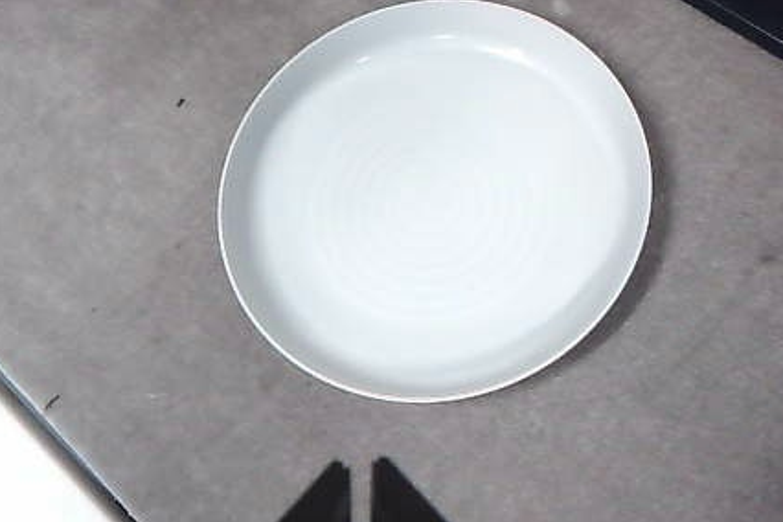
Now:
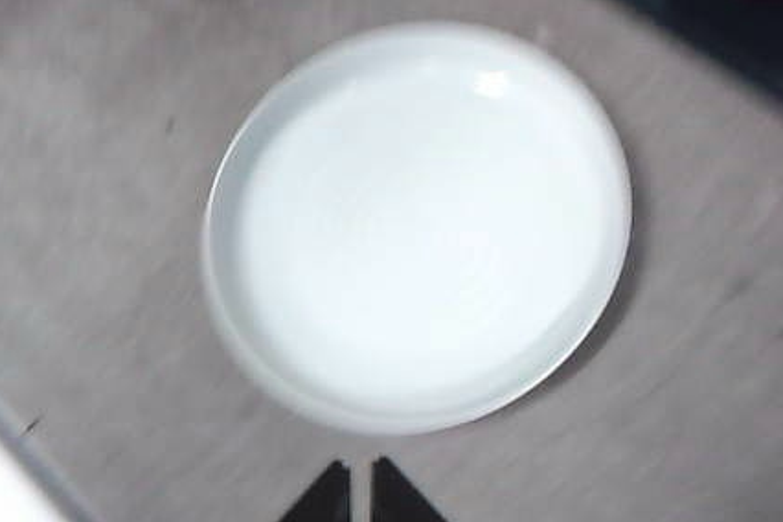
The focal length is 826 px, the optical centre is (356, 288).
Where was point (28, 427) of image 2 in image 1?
[46, 405]
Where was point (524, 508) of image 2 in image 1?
[551, 480]
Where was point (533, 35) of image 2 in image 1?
[550, 6]
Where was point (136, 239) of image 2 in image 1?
[152, 217]
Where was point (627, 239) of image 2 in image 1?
[649, 210]
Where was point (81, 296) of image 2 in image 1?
[97, 275]
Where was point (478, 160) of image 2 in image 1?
[498, 131]
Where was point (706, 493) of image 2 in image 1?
[737, 462]
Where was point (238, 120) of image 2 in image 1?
[252, 96]
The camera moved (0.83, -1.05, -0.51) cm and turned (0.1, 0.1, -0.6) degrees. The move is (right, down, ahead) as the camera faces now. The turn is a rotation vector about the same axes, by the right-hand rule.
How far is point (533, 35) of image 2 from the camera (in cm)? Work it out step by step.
In image 1: (550, 6)
Lens distortion: small
With the camera's turn undone = (550, 6) rotated by (-0.1, -0.1, 0.6) degrees = (551, 10)
Disparity in y = 10 - 35 = -25 px
Pixels from centre = 10 - 288 = -278 px
Depth = (focal length * move down - pixels from centre * move ahead) / disparity = (826 * (-1.05) - (-278) * (-0.51)) / (-25) = (-867.3 - 141.78) / (-25) = -1009.08 / (-25) = 40.4 cm
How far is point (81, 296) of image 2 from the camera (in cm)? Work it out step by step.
In image 1: (97, 275)
Lens distortion: small
With the camera's turn undone = (97, 275) rotated by (-0.1, -0.1, 0.6) degrees = (96, 274)
Disparity in y = 274 - 296 = -22 px
Pixels from centre = 274 - 288 = -14 px
Depth = (focal length * move down - pixels from centre * move ahead) / disparity = (826 * (-1.05) - (-14) * (-0.51)) / (-22) = (-867.3 - 7.14) / (-22) = -874.44 / (-22) = 39.7 cm
